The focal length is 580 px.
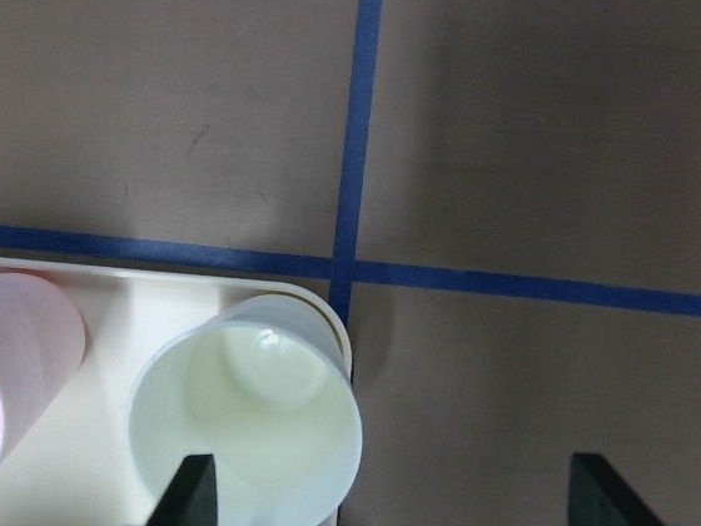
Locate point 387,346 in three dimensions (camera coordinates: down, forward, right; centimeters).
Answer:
(3.9, 27.1, 1.7)

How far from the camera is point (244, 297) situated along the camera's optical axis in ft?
0.865

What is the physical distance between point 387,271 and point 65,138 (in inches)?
6.03

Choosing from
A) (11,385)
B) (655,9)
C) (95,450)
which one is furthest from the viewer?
(95,450)

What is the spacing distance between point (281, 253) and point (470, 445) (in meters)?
0.129

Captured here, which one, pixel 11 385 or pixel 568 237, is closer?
pixel 11 385

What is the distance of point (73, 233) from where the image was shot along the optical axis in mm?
262

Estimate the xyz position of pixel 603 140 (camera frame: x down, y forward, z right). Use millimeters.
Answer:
(-54, 254, 111)

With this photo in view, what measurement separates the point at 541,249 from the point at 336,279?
0.094 m

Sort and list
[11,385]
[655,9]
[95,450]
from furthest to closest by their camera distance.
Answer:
[95,450], [655,9], [11,385]

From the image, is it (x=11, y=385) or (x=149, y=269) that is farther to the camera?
(x=149, y=269)

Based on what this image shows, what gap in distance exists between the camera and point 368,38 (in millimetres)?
246

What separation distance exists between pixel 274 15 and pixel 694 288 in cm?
22.4

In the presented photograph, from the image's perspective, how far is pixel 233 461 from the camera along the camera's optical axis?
23.8cm

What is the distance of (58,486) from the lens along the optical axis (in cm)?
28.3

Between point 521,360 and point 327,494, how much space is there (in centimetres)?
11.6

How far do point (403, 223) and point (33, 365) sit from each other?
0.157 m

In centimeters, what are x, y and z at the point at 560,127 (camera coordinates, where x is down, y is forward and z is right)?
(-5.9, 25.3, 9.2)

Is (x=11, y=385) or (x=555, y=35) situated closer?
(x=11, y=385)

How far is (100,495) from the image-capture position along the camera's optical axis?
0.284m

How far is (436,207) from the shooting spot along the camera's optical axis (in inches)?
10.20

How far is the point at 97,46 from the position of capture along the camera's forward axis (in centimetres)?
24.7

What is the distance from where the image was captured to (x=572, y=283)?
265 mm
